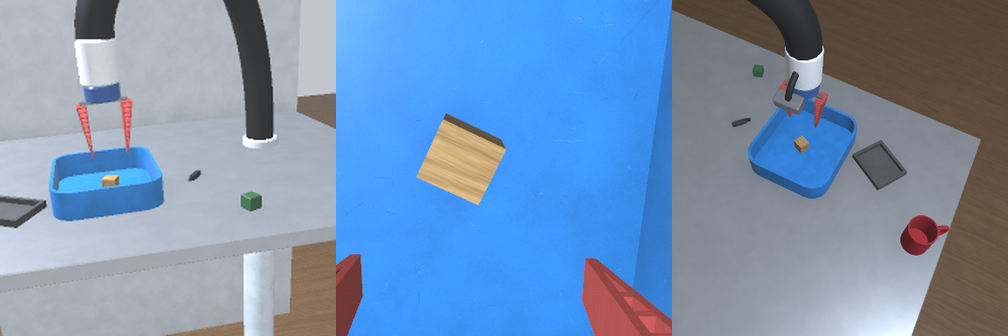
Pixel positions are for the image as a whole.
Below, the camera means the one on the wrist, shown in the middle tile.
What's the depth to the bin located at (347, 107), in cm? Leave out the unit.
19.9

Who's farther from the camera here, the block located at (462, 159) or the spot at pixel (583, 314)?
spot at pixel (583, 314)

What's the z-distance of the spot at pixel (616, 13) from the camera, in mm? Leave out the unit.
201

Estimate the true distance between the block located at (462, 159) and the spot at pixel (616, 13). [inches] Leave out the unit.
3.7

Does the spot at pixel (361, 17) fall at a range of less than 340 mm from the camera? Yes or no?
Yes.

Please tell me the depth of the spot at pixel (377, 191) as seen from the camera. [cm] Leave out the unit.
20.9

